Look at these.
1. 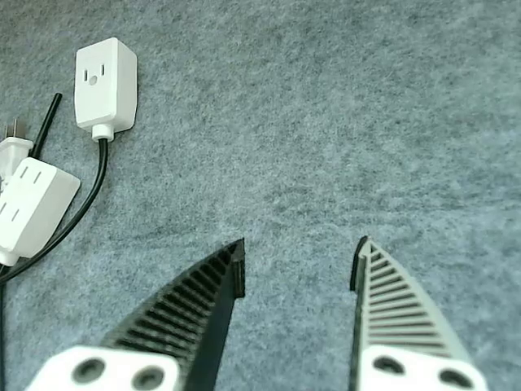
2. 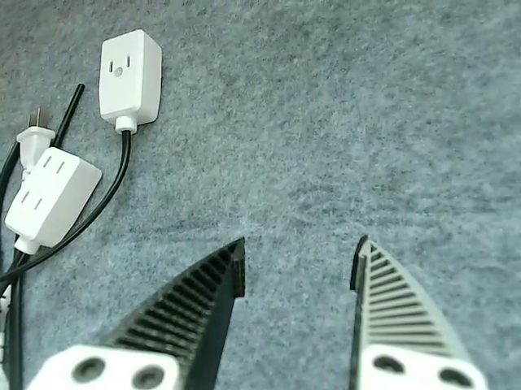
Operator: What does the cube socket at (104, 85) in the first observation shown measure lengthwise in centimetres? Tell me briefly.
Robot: Roughly 6 centimeters.
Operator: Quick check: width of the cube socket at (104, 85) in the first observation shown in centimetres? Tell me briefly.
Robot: Close to 3 centimeters.
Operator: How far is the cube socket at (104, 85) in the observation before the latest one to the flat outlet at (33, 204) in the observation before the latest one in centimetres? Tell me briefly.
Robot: Roughly 7 centimeters in a straight line.
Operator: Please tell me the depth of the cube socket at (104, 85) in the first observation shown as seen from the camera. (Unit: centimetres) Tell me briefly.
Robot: About 20 centimeters.
